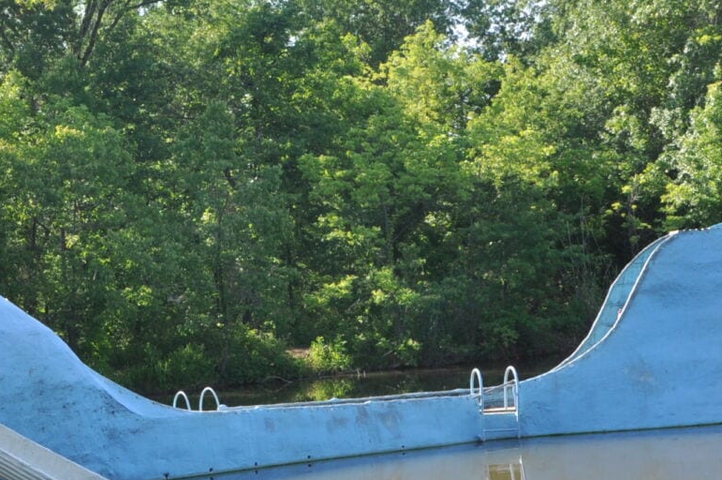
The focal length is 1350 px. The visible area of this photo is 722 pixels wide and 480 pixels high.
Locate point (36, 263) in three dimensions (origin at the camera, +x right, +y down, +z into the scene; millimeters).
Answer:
(-7260, 546, 29551)

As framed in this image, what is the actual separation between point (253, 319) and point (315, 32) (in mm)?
9912

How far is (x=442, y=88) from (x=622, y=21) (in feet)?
18.8

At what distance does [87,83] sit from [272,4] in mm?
6477

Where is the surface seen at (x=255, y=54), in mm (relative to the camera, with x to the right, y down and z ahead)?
(-3084, -5402, 39170)

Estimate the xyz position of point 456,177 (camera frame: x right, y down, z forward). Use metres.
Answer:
(2.59, -1.74, 38.16)

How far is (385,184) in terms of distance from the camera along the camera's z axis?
123 ft

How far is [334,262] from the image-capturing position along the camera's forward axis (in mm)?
39981

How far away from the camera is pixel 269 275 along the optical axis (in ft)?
109

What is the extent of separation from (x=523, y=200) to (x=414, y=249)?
3.96 meters

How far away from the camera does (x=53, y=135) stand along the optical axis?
97.8 ft

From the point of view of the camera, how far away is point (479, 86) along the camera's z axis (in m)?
44.5

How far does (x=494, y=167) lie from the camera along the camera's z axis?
127 ft

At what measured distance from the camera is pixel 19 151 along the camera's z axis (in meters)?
28.4

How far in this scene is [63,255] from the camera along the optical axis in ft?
98.5

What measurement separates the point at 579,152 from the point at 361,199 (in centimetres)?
816

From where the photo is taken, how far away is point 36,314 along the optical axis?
96.3 ft

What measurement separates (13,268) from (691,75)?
2161cm
